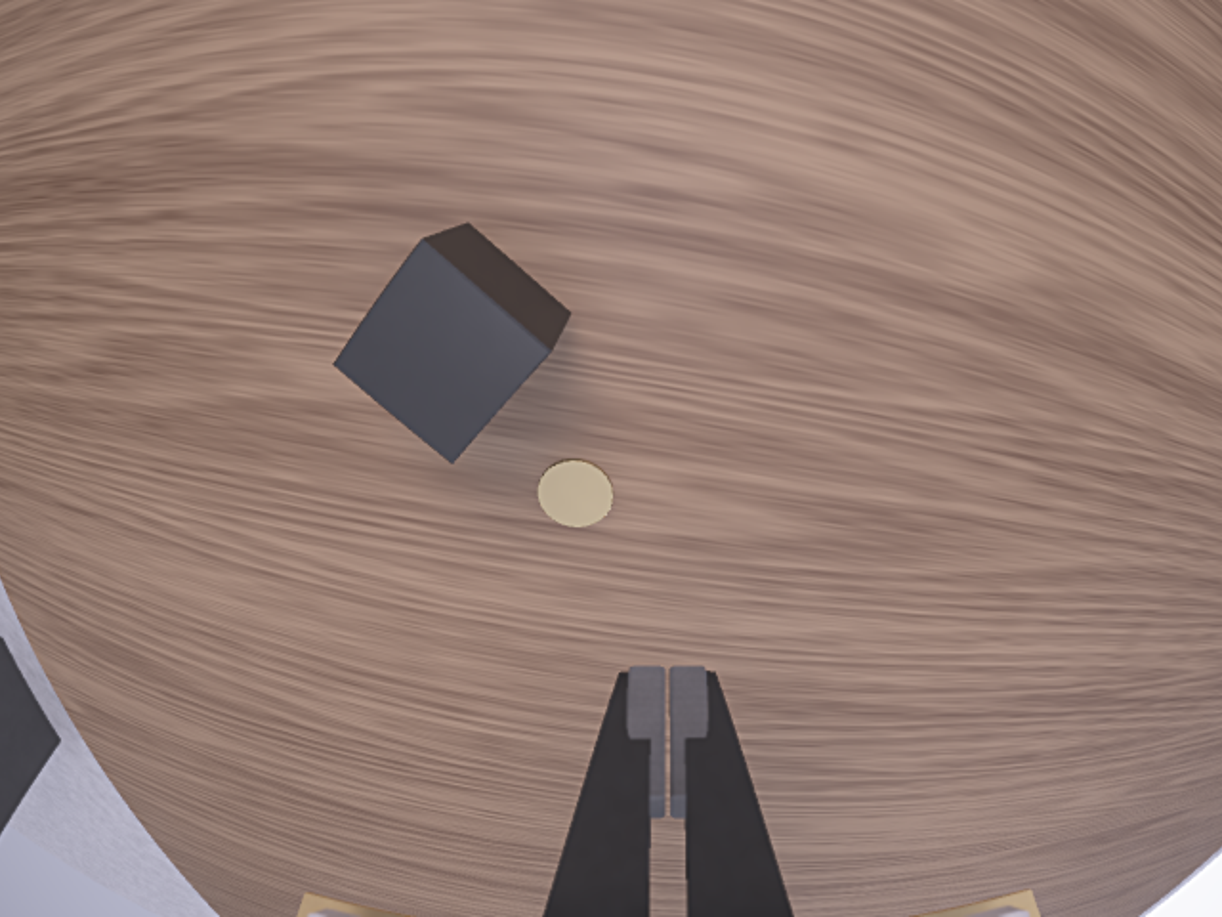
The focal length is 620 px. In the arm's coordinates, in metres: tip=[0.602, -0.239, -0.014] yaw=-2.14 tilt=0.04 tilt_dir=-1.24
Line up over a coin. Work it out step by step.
Coin: at (575, 491)
Where the gripper would land: (660, 499)
Gap right in the image ~ -0.025 m
Gap up in the image ~ 0.003 m
Image right, in the arm's axes = (cos(yaw), sin(yaw)) = (cos(-2.14), sin(-2.14)) = (-0.539, -0.842)
Image up, in the arm's axes = (-sin(yaw), cos(yaw)) = (0.842, -0.539)
Move = gap right * image right + gap up * image up = -0.025 * (-0.539, -0.842) + 0.003 * (0.842, -0.539) = (0.016, 0.019) m
Target = tip + move = (0.602, -0.239) + (0.016, 0.019) = (0.618, -0.220) m
Distance to move = sqrt(0.016**2 + 0.019**2) = 0.025 m
Already lined up (within 0.02 m)? 0.025 >= 0.02, so no
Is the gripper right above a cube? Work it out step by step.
Cube: at (453, 339)
Where the gripper would land: (660, 499)
Gap right in the image ~ -0.043 m
Gap up in the image ~ 0.059 m
Image right, in the arm's axes = (cos(yaw), sin(yaw)) = (cos(-2.14), sin(-2.14)) = (-0.539, -0.842)
Image up, in the arm's axes = (-sin(yaw), cos(yaw)) = (0.842, -0.539)
Move = gap right * image right + gap up * image up = -0.043 * (-0.539, -0.842) + 0.059 * (0.842, -0.539) = (0.073, 0.004) m
Target = tip + move = (0.602, -0.239) + (0.073, 0.004) = (0.675, -0.235) m
Distance to move = sqrt(0.073**2 + 0.004**2) = 0.073 m
Lined up (within 0.02 m)? 0.073 >= 0.02, so no
